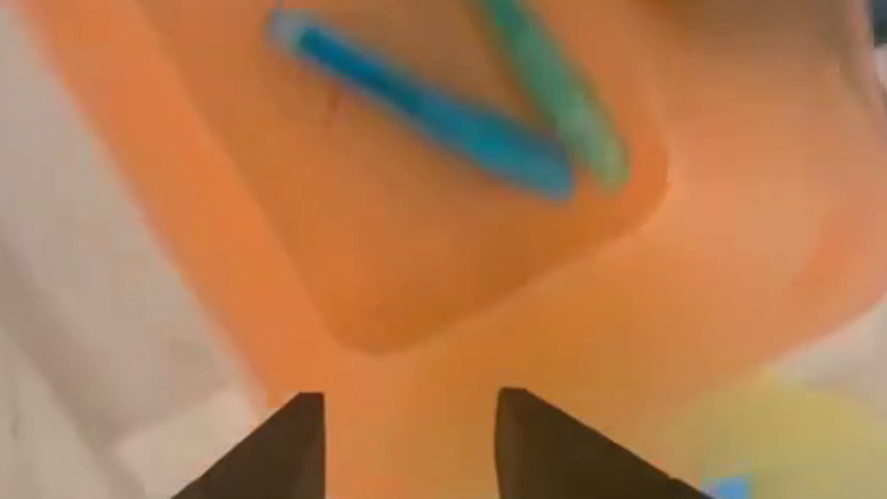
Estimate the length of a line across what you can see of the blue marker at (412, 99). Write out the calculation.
True span ≈ 9.0 cm
Opposite edges: (270, 28), (576, 182)
Apparent span = √((576 − 270)² + (182 − 28)²) = 343 px
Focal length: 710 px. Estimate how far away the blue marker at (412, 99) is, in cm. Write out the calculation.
Distance = focal length × true span / apparent span = 710 × 9.0 / 343 = 18.6 cm
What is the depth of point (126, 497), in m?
0.212
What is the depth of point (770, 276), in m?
0.159
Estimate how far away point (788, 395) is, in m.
0.224
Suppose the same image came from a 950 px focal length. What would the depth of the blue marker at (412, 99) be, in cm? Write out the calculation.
Distance = focal length × true span / apparent span = 950 × 9.0 / 343 = 24.9 cm
